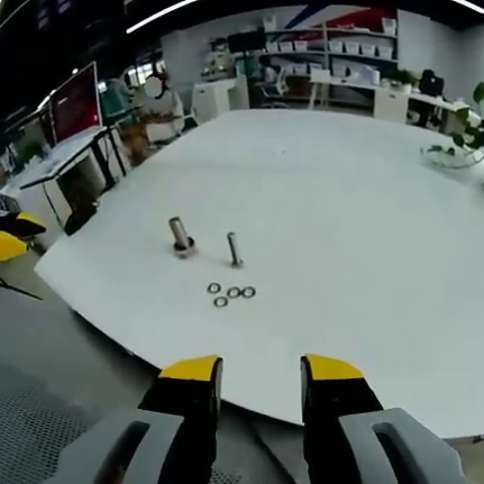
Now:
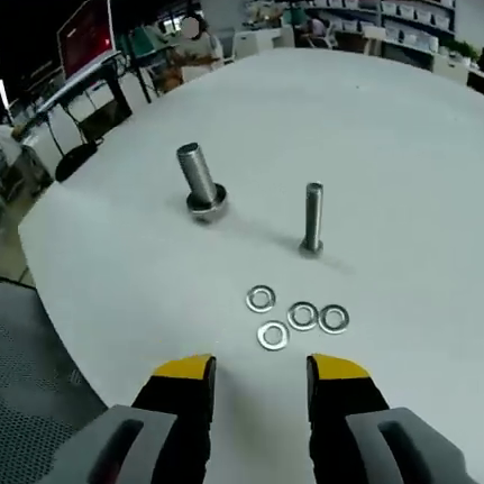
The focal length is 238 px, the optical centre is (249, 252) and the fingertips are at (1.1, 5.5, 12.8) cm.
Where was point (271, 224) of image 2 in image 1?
[219, 255]
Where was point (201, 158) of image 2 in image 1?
[181, 224]
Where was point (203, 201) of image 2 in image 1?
[182, 246]
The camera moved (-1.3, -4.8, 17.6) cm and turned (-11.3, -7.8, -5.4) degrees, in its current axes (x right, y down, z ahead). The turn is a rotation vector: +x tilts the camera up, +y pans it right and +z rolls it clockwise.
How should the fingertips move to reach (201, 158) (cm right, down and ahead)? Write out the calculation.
In image 1: (181, 224)
Lens distortion: too large to triangulate
Depth by eye ≈ 16.3 cm
Right of the camera ≈ -3.6 cm
Down from the camera ≈ -6.9 cm
Offset = (right, down, depth) − fingertips = (-3.6, -6.9, 16.3) − (1.1, 5.5, 12.8) = (-4.7, -12.4, 3.5) cm
Between the fingers? no
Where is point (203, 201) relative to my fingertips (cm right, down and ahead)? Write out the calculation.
In image 1: (182, 246)
Lens distortion: too large to triangulate
Depth by eye ≈ 18.8 cm
Right of the camera ≈ -3.8 cm
Down from the camera ≈ -4.2 cm
Offset = (right, down, depth) − fingertips = (-3.8, -4.2, 18.8) − (1.1, 5.5, 12.8) = (-4.9, -9.7, 6.0) cm
Between the fingers? no
